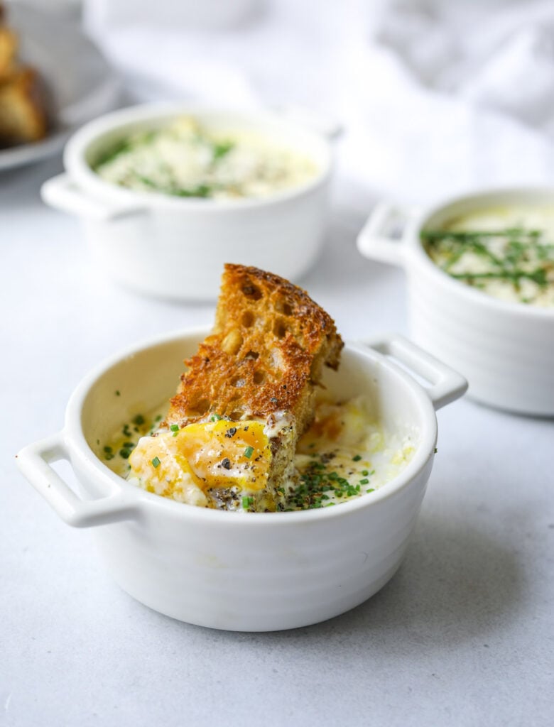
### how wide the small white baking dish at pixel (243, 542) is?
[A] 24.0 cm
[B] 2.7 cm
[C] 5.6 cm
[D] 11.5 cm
[D]

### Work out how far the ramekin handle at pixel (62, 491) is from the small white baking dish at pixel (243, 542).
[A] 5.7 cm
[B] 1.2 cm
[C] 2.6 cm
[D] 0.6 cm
[A]

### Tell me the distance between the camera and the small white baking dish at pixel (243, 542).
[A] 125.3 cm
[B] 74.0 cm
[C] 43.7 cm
[C]

